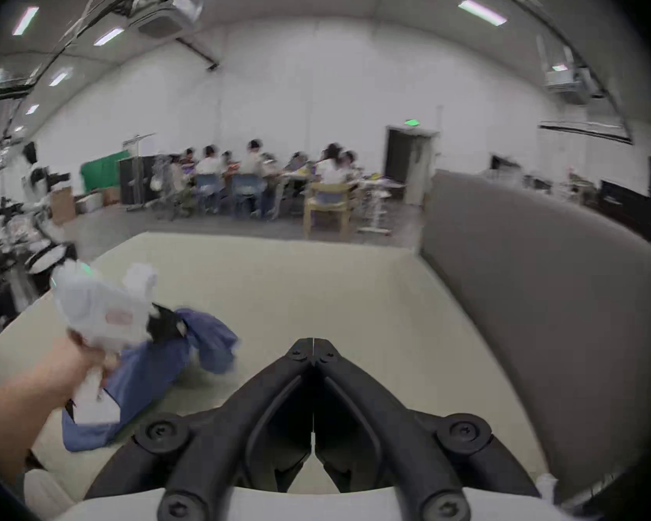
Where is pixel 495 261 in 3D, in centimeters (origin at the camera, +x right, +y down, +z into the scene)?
(57.9, 0.9, 60.8)

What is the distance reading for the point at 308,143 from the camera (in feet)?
17.11

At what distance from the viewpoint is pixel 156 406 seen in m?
0.33

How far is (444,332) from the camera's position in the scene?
660 millimetres

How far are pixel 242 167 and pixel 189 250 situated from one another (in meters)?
2.24

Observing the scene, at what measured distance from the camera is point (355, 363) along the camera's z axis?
0.55 meters

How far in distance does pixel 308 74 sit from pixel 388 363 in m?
6.41

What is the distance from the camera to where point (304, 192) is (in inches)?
183.76

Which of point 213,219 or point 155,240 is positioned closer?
point 155,240

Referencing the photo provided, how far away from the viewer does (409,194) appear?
21.457 ft

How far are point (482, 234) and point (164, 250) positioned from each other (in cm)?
155.7

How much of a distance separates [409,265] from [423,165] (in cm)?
601.3

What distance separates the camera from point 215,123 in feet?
15.80

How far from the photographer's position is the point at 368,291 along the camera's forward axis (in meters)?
0.87

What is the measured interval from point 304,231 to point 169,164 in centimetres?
252.4

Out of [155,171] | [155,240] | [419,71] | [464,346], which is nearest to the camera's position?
[464,346]

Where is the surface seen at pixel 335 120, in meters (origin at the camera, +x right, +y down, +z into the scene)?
(0.304, -3.609, 4.965)

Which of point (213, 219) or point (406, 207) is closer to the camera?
point (213, 219)

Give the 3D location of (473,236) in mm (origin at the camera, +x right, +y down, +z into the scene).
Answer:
(586, -88, 746)

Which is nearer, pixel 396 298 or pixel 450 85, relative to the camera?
pixel 396 298

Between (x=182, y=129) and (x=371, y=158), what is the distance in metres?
5.54

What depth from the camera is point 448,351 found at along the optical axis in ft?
1.91

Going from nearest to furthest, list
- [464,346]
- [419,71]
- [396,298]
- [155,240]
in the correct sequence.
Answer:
[464,346], [396,298], [155,240], [419,71]
